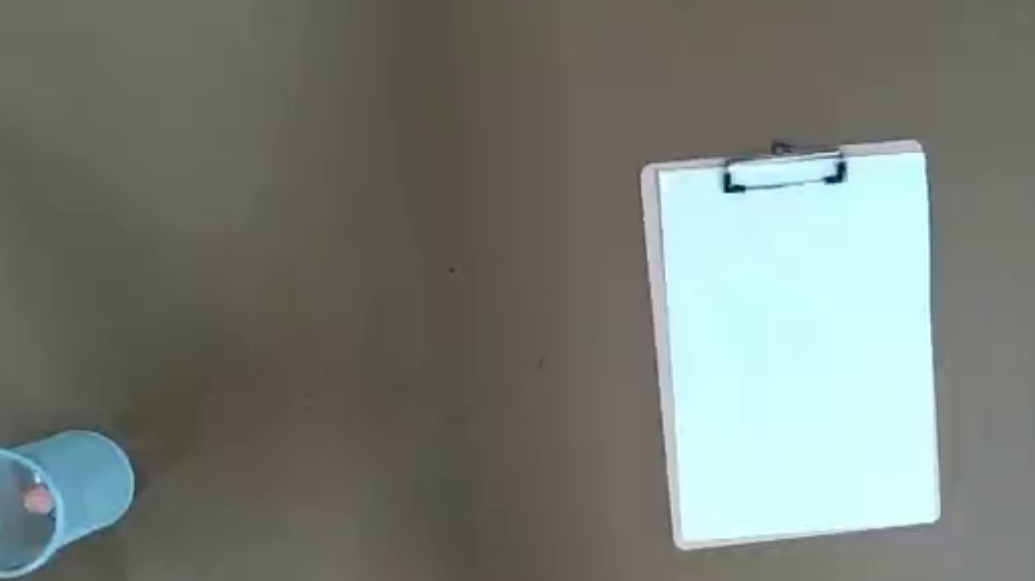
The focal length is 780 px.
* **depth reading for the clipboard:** 24.2 inches
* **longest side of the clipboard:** 12.3 inches
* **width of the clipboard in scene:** 8.6 inches
